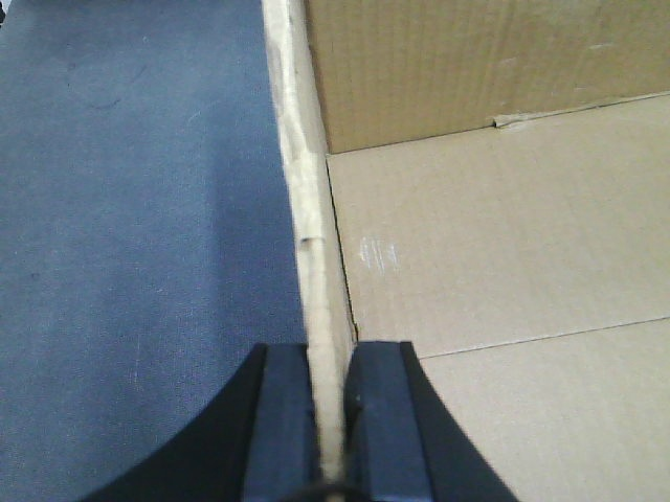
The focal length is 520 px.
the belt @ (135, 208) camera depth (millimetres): 556
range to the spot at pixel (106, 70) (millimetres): 650
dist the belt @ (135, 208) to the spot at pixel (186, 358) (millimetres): 184
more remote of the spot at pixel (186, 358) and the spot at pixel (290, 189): spot at pixel (186, 358)
